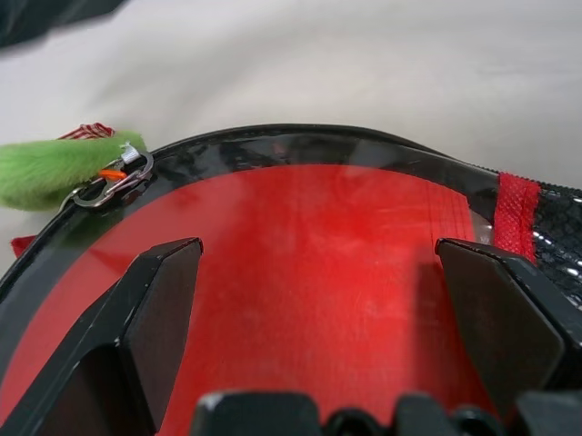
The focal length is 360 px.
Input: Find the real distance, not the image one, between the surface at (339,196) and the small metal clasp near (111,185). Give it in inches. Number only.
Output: 3.7
